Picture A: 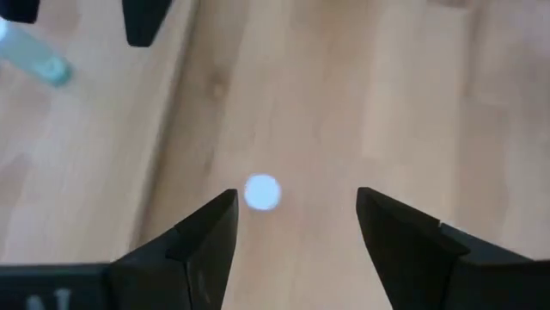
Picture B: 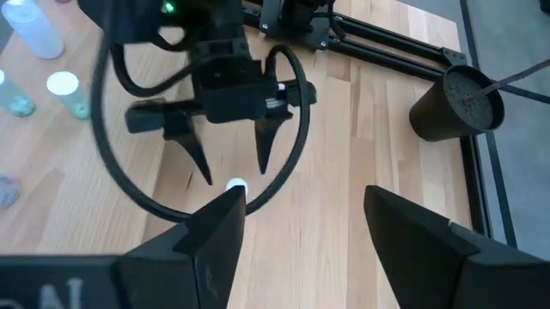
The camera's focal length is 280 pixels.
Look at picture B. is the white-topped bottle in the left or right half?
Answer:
left
